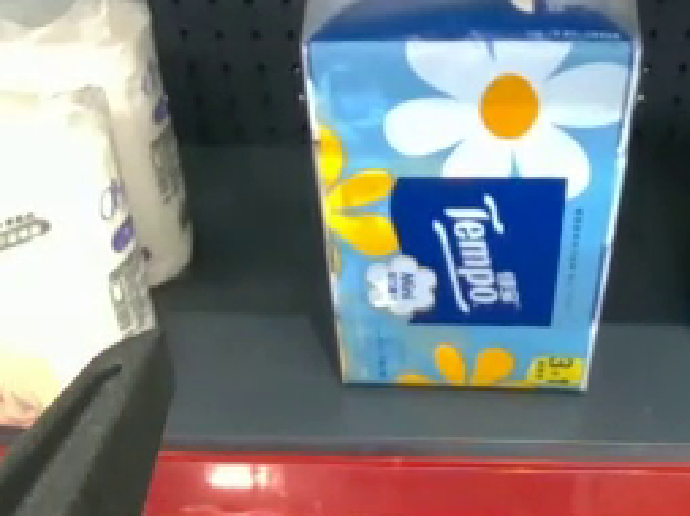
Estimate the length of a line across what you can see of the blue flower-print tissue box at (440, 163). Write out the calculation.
Actual span ≈ 13.1 cm
Opposite edges: (315, 149), (620, 184)
Apparent span = √((620 − 315)² + (184 − 149)²) = 307 px
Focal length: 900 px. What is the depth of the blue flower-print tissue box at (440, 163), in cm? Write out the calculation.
Depth = focal length × actual span ÷ apparent span = 900 × 13.1 ÷ 307 = 38.4 cm
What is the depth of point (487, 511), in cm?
46.6
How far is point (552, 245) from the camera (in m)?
0.411
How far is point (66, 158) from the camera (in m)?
0.382
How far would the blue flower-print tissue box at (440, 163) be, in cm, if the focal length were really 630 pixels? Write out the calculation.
Depth = focal length × actual span ÷ apparent span = 630 × 13.1 ÷ 307 = 26.9 cm
